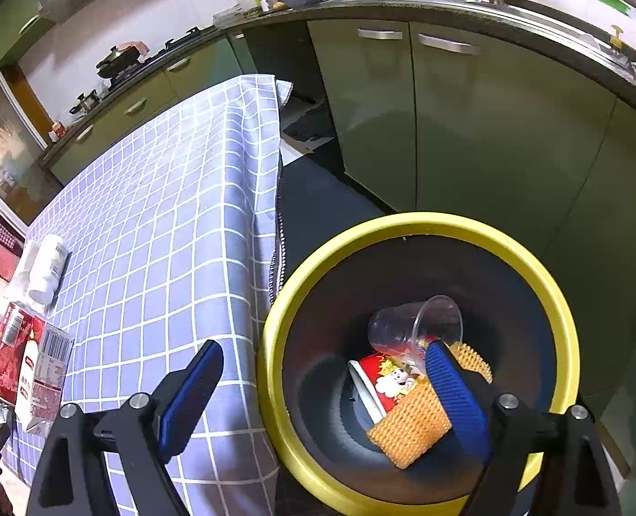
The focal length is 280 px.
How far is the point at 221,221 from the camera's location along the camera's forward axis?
203mm

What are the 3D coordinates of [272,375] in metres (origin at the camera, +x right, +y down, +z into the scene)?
(-0.031, 0.079, 0.175)

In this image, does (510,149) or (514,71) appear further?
(510,149)

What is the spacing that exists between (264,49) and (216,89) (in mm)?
873

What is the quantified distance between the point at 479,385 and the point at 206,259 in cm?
17.8

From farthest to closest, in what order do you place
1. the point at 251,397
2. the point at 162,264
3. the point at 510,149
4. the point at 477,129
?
the point at 477,129 → the point at 510,149 → the point at 162,264 → the point at 251,397

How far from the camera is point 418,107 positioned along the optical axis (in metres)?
0.546

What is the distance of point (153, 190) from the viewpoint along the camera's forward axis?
10.72 inches

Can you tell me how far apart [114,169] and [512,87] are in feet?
2.212

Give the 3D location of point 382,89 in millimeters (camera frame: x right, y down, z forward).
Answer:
(161, -432, 604)

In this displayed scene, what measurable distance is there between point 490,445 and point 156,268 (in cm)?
23.2

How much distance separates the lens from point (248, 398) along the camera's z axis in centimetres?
13.5

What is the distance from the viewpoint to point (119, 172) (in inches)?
13.85

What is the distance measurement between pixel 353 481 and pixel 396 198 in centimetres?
88.1

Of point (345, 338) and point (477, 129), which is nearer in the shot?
point (345, 338)

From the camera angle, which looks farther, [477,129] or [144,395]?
[477,129]

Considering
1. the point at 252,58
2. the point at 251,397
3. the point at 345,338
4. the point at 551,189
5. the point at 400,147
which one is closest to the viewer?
the point at 251,397

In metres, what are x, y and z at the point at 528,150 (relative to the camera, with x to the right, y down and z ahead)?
(0.367, -0.194, 0.360)

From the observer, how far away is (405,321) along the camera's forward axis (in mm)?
267

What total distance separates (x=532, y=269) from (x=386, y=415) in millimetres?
192

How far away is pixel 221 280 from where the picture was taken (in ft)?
0.569

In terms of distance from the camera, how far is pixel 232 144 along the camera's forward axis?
27.4 centimetres

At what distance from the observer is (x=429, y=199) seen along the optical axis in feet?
2.448
